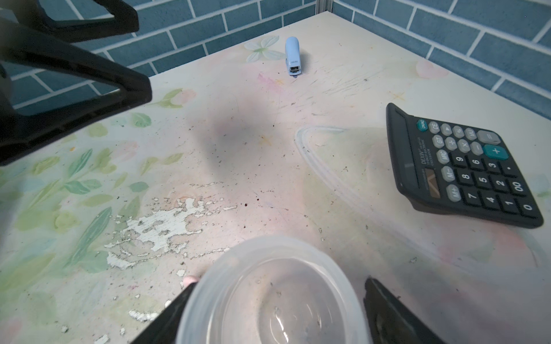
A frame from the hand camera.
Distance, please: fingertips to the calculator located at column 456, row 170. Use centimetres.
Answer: About 22.3 centimetres from the calculator located at column 456, row 170.
